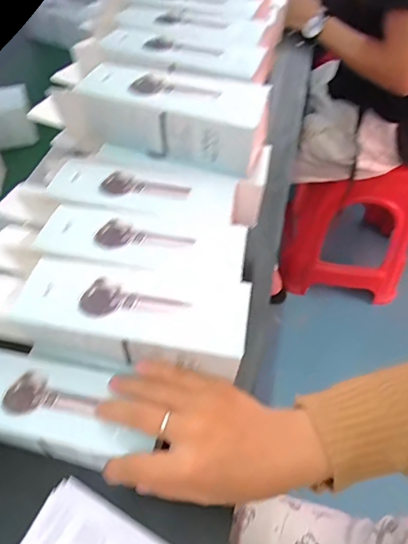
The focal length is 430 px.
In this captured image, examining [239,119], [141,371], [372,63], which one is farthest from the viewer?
[372,63]

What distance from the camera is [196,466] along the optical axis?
10.75 inches

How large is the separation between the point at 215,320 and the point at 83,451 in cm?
13.5

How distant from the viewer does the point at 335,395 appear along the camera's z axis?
0.304 metres

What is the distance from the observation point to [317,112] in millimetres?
977

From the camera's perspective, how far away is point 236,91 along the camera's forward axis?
0.362 metres

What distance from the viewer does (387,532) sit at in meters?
0.459

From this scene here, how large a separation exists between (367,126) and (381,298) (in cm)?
57.3

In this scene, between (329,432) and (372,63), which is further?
(372,63)

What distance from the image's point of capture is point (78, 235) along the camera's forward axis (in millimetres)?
337

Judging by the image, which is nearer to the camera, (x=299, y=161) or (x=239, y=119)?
(x=239, y=119)

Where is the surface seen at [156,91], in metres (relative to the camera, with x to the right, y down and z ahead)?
(-0.041, -0.157, 0.370)

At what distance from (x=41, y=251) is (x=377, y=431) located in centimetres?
27.6

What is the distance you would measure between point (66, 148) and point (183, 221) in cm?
23.7

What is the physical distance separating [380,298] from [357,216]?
286 millimetres

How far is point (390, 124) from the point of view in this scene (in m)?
0.900

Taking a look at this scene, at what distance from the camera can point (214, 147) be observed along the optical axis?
0.372 meters

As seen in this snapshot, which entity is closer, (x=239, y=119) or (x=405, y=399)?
(x=405, y=399)

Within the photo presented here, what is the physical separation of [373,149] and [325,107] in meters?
0.148

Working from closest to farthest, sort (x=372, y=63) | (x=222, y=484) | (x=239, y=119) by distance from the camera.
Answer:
(x=222, y=484) → (x=239, y=119) → (x=372, y=63)

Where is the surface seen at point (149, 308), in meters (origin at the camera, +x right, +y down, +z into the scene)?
(-0.038, 0.026, 0.298)

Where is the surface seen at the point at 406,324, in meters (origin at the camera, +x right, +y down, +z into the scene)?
(0.700, 0.183, 1.471)

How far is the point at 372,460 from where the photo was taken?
28.6 cm
